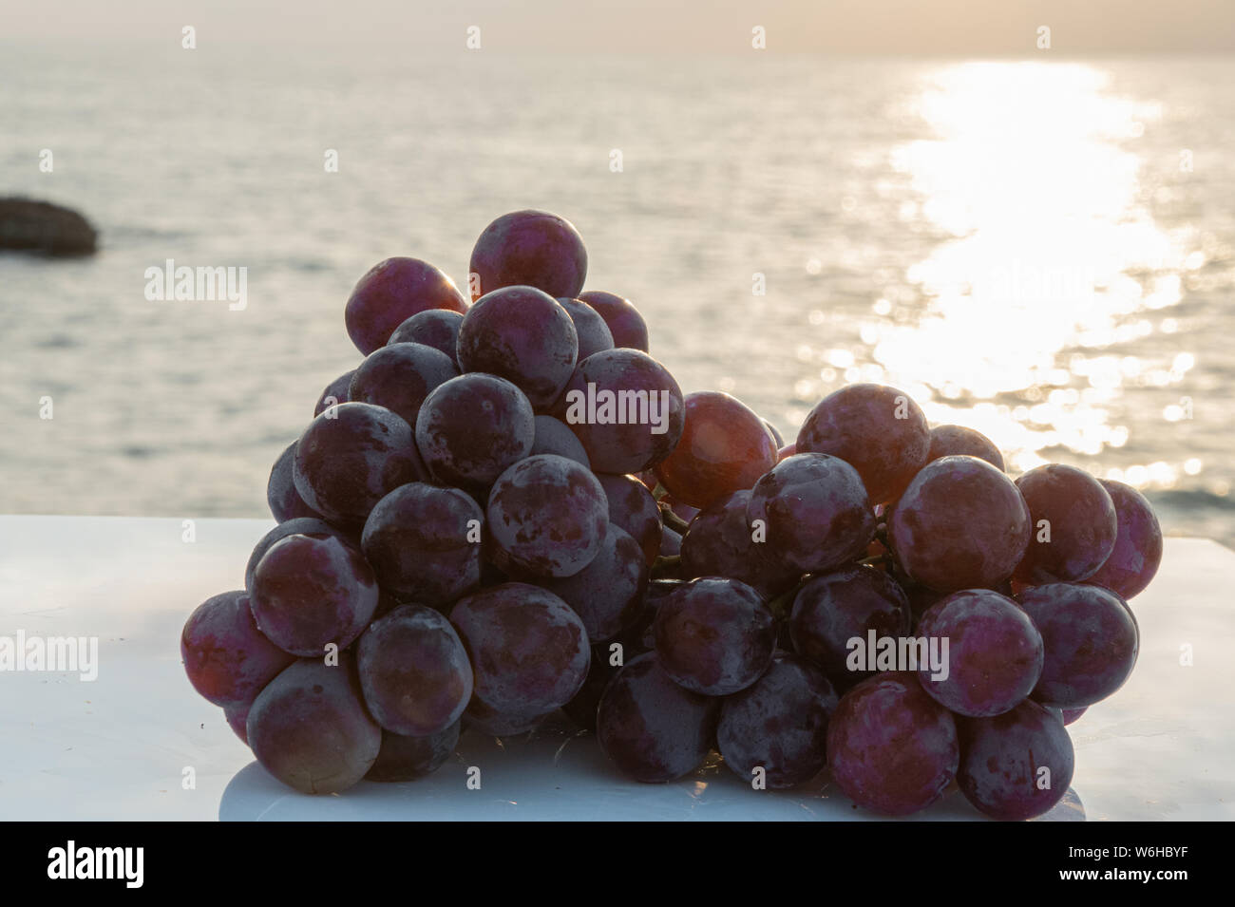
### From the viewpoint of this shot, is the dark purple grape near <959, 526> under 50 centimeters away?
yes

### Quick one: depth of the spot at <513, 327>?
~35.4 centimeters

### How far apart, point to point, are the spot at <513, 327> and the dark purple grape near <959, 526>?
~9.2 centimeters

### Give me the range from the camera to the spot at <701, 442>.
~37.9 centimeters

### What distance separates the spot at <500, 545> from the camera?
~34.4 centimeters

